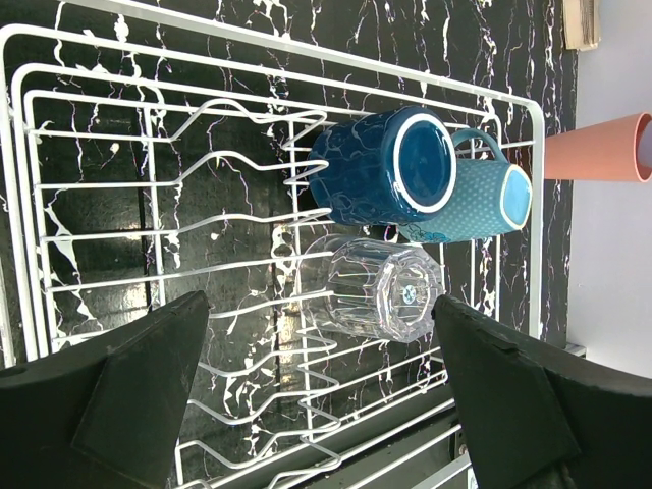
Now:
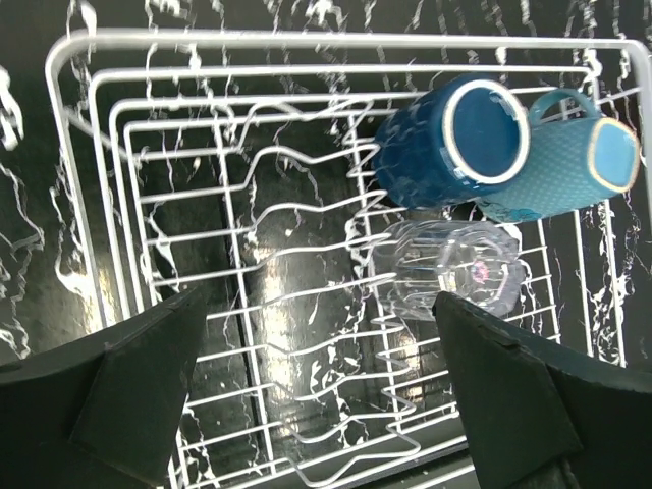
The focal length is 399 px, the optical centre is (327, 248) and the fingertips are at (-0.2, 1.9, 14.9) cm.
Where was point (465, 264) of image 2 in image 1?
[399, 285]
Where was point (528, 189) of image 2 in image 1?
[445, 217]
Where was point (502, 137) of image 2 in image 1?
[437, 169]
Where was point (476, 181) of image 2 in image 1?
[415, 209]
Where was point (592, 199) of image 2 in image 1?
[495, 232]
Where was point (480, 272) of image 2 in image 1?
[409, 293]
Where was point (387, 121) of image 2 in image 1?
[327, 134]
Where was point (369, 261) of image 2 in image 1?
[294, 271]
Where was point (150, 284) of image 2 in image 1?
[46, 290]
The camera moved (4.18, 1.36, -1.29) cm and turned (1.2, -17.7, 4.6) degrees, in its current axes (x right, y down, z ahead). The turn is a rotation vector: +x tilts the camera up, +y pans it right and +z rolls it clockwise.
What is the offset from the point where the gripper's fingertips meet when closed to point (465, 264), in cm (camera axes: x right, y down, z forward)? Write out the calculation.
Match in image 1: (399, 285)
Lens distortion: small
Without the rotation = (399, 285) rotated by (-1.2, 17.7, -4.6) degrees = (542, 286)
Shift in x = 542 − 465 = 77 px
Pixels from centre = 542 − 327 = 215 px
Depth = (focal length × move right − pixels from centre × move ahead) ÷ shift = (399 × 4.18 − 215 × (-1.29)) ÷ 77 = (1667.82 − (-277.35)) ÷ 77 = 1945.17 ÷ 77 = 25.3 cm
Right of the camera = (x − centre x) × depth ÷ focal length = (465 − 327) × 25.3 ÷ 399 = 8.8 cm
Down from the camera = (y − centre y) × depth ÷ focal length = (264 − 248) × 25.3 ÷ 399 = 1.0 cm
From the fingertips = (right, down, depth) − fingertips = (8.8, 1.0, 25.3) − (-0.2, 1.9, 14.9) = (9.0, -0.9, 10.4) cm
Would closing now pinch that exact spot? no
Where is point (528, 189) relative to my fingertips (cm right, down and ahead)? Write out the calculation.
Match in image 1: (445, 217)
Lens distortion: small
Without the rotation = (445, 217) rotated by (-1.2, 17.7, -4.6) degrees = (594, 205)
Shift in x = 594 − 528 = 66 px
Pixels from centre = 594 − 327 = 267 px
Depth = (focal length × move right − pixels from centre × move ahead) ÷ shift = (399 × 4.18 − 267 × (-1.29)) ÷ 66 = (1667.82 − (-344.43)) ÷ 66 = 2012.25 ÷ 66 = 30.5 cm
Right of the camera = (x − centre x) × depth ÷ focal length = (528 − 327) × 30.5 ÷ 399 = 15.4 cm
Down from the camera = (y − centre y) × depth ÷ focal length = (189 − 248) × 30.5 ÷ 399 = -4.5 cm
From the fingertips = (right, down, depth) − fingertips = (15.4, -4.5, 30.5) − (-0.2, 1.9, 14.9) = (15.6, -6.4, 15.6) cm
Would closing now pinch that exact spot? no
